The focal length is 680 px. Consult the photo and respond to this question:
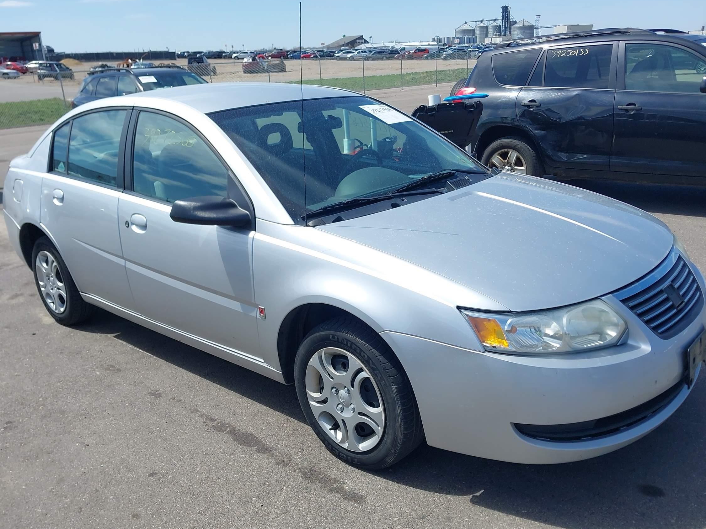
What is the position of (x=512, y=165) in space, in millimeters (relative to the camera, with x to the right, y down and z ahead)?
(1865, -1157, 7996)

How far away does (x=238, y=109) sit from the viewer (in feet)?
12.7

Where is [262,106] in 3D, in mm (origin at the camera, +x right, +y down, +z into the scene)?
(-521, -915, 3966)

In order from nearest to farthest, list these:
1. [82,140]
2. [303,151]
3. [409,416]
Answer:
[409,416]
[303,151]
[82,140]

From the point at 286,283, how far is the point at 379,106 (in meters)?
1.76

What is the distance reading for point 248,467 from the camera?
3273 millimetres

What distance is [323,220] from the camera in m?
3.28

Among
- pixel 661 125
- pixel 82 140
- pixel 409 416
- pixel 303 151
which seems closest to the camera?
pixel 409 416

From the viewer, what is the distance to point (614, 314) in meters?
2.72

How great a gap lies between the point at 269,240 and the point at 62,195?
2.07m

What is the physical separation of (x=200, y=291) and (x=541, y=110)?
207 inches

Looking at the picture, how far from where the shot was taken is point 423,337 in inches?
107

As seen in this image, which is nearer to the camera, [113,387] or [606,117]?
[113,387]

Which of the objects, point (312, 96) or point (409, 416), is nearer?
point (409, 416)

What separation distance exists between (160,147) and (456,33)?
6765cm

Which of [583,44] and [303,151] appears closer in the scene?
[303,151]

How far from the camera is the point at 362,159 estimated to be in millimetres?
3830

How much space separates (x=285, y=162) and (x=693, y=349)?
7.01 feet

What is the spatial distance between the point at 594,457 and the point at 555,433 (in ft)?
1.37

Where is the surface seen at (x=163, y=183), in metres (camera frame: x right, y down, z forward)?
(-1.08, -0.46, 3.94)

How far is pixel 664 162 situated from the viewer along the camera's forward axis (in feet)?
22.8

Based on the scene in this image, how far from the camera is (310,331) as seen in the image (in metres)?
3.24

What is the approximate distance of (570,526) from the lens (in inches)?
107
